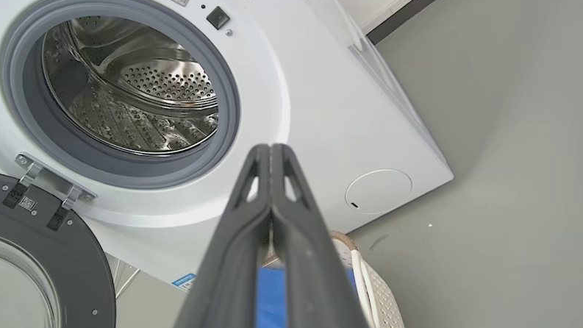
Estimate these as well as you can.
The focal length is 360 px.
how far apart point <101, 43> and point <411, 218>
(Unit: centimeters) Return JSON.

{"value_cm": 78.6}

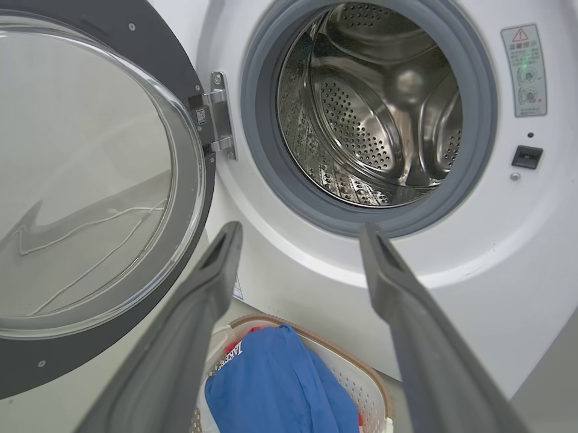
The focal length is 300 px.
how far apart the metal hinge seen at <215, 113> and point <374, 71>
(Unit: centimeters) Return JSON.

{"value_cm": 41.2}

